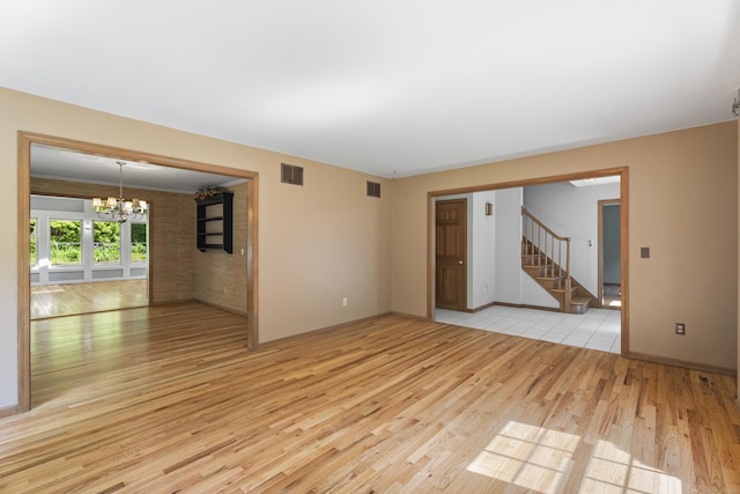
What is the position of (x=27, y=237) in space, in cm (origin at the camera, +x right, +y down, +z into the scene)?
(-281, -8, 278)

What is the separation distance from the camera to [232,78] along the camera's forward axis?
2539 millimetres

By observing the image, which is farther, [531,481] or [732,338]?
[732,338]

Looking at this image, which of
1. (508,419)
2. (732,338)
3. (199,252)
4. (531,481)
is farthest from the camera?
(199,252)

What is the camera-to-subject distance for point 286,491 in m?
1.81

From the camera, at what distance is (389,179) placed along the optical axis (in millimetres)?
6246

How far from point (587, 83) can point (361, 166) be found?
3.29 m

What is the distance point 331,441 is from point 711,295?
402 centimetres

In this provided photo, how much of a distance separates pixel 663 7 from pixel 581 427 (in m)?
2.63

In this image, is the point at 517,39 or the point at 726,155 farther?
the point at 726,155

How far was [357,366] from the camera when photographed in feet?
12.0

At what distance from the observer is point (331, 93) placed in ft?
9.11

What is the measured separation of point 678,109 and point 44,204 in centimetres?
1375

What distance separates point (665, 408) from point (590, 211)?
5.55 metres

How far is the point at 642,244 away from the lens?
3850 millimetres

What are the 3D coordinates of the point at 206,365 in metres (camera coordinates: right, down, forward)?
(-1.79, 1.29, 3.71)

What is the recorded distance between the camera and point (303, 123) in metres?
3.47

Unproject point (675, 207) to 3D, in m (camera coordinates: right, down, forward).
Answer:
(3.29, -0.42, 3.65)

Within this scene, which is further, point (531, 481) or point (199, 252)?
point (199, 252)

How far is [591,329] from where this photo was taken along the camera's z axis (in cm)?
528

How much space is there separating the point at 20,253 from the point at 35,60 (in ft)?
4.92

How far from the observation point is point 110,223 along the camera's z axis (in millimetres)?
10758

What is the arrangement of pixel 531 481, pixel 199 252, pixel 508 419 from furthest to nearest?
1. pixel 199 252
2. pixel 508 419
3. pixel 531 481
